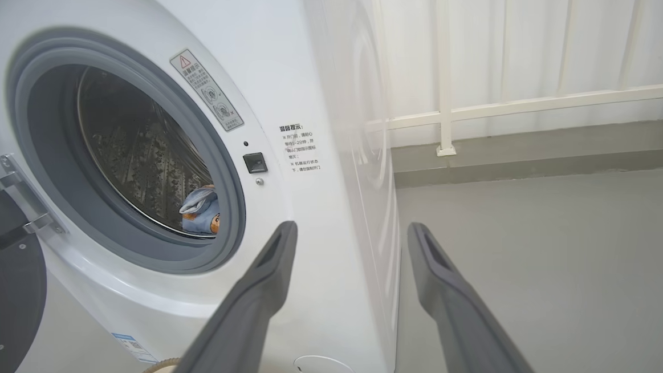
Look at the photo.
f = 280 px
**Question:** Please tell me the depth of the spot at (283,145) as seen from the camera.
**Answer:** roughly 25.8 centimeters

**Question:** Tell me the distance between the white railing located at (521,102) and the steel drum located at (143,150).
**Answer:** roughly 109.3 centimeters

**Question:** Would you say the white railing located at (521,102) or the steel drum located at (143,150) is farther from the camera?
**Answer:** the white railing

**Question:** how far is the spot at (140,303) from the spot at (63,3) in real life
**Answer:** roughly 43.8 centimeters

